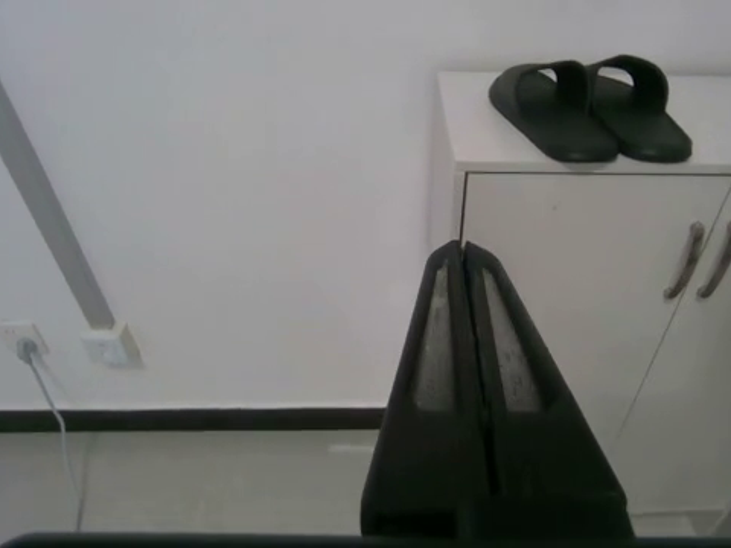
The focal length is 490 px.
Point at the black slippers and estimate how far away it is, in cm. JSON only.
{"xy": [591, 111], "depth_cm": 44.4}
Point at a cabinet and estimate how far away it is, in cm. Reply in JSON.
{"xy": [591, 305], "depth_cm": 47.5}
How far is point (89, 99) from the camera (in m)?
0.578
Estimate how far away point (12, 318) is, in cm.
76.4
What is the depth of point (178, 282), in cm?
73.7
